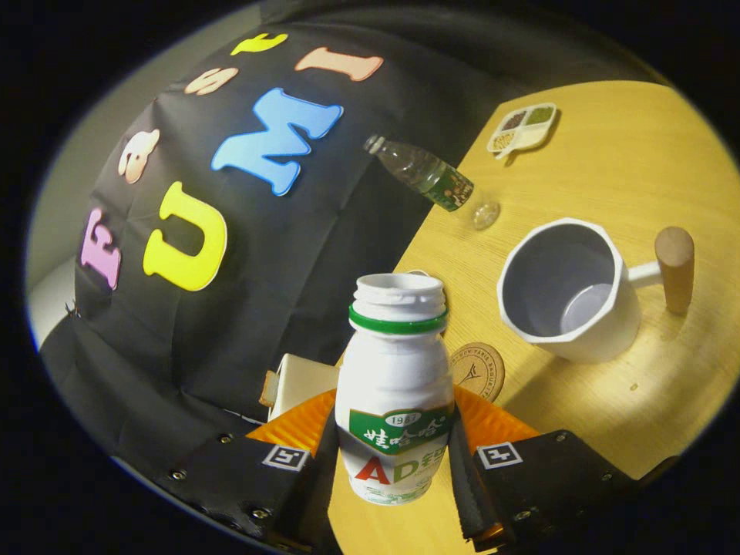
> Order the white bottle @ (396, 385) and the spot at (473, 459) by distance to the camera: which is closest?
spot at (473, 459)
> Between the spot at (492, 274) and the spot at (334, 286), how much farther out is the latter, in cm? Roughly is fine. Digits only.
40
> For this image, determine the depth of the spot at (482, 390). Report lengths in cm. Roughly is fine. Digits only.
20
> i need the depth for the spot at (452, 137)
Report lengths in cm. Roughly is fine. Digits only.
63
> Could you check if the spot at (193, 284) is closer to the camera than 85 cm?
Yes.
